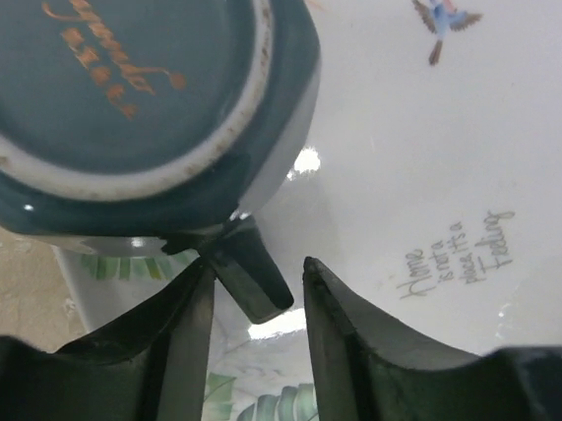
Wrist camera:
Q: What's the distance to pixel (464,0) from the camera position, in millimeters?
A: 186
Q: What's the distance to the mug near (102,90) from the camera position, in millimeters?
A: 78
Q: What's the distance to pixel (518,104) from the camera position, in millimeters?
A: 197
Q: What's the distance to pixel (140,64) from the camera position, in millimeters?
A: 79
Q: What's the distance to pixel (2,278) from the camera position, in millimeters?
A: 165
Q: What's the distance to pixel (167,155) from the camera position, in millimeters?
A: 81
